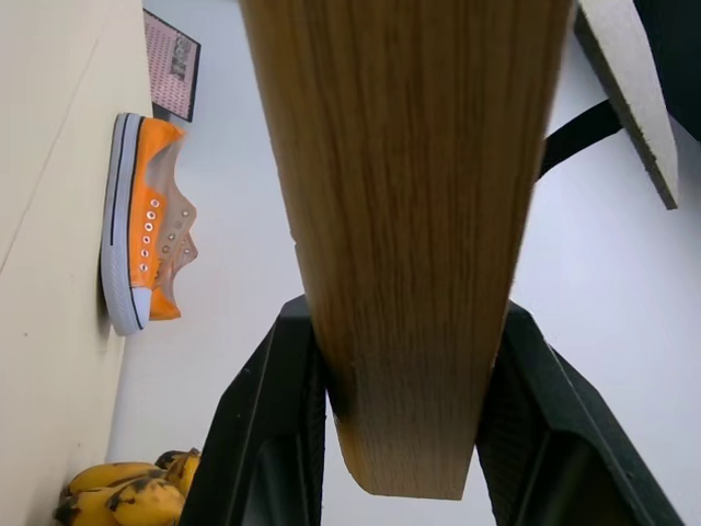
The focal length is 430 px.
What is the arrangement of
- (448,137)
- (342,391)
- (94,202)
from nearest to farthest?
(448,137) → (342,391) → (94,202)

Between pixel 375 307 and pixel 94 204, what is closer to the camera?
pixel 375 307

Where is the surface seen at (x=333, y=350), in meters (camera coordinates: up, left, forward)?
(-0.014, 0.002, 0.067)

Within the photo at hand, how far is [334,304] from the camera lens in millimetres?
61

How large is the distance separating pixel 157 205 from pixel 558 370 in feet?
1.662

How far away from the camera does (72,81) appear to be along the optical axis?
357 millimetres

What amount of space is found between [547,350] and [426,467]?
0.136ft

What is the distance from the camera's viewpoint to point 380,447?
86 millimetres

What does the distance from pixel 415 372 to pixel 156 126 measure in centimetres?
51.8

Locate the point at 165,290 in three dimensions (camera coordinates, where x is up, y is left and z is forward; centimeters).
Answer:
(-3.4, 21.8, 51.7)

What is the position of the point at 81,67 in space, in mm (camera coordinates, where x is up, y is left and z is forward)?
(174, 237, 378)

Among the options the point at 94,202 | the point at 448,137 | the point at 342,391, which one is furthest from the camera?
the point at 94,202

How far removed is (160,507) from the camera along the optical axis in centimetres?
30.5

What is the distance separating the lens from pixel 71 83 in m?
0.354

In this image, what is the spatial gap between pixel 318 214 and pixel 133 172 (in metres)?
0.465

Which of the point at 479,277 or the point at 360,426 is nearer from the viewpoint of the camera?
the point at 479,277

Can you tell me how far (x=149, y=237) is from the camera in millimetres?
474

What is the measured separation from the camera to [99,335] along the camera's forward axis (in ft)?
1.479

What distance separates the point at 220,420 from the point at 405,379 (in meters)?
0.029

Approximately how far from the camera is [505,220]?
0.053 m

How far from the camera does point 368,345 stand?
0.064m

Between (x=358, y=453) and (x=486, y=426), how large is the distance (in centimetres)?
2.9

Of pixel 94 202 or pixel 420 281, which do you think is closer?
pixel 420 281
